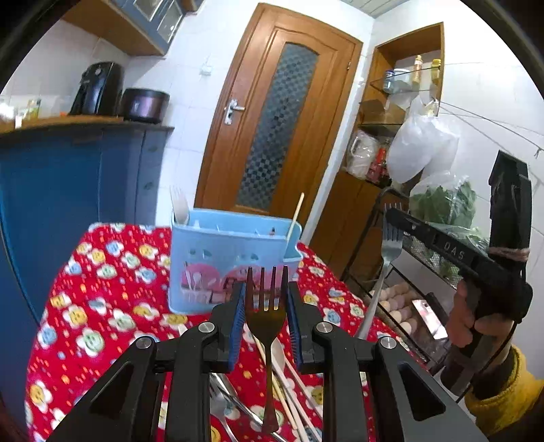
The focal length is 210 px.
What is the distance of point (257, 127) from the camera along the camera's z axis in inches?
50.83

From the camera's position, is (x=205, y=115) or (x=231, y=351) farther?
(x=205, y=115)

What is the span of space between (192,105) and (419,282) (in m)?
1.578

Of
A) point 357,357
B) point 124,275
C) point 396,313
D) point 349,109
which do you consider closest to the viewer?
point 357,357

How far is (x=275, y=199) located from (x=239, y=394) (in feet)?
4.662

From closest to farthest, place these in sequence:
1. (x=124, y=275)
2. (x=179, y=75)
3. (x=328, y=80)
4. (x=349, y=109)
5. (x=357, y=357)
(x=357, y=357), (x=124, y=275), (x=179, y=75), (x=328, y=80), (x=349, y=109)

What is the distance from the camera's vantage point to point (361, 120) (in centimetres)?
119.8

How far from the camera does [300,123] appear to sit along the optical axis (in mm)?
1315

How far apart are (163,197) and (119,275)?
1286mm

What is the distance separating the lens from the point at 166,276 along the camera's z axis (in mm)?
333

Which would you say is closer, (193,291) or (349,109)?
(193,291)

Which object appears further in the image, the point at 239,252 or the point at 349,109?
the point at 349,109

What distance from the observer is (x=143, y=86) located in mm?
1019

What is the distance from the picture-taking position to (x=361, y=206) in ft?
3.471

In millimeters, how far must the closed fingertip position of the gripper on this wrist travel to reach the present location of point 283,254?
157

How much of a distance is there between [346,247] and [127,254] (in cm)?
105.9

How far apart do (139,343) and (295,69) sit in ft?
5.280

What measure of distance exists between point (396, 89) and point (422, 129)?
2.886ft

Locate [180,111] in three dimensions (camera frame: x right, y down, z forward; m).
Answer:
(-0.595, -0.831, 1.166)

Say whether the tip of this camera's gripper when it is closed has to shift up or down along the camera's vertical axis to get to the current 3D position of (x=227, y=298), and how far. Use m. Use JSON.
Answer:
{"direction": "down", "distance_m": 0.057}

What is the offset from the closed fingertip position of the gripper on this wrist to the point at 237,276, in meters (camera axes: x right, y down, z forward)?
(-0.039, 0.022, 0.138)

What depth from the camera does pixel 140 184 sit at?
1021mm

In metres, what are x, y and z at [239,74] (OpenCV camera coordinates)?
(-0.190, -1.051, 1.095)

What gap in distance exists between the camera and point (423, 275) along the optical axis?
1.878 feet

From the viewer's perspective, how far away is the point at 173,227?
22.0 cm

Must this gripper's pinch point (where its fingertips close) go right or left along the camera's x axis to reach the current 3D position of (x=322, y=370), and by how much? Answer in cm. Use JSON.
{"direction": "right", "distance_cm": 2.1}

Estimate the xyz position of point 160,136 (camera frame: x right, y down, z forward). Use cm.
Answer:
(-66.8, -60.4, 108.7)
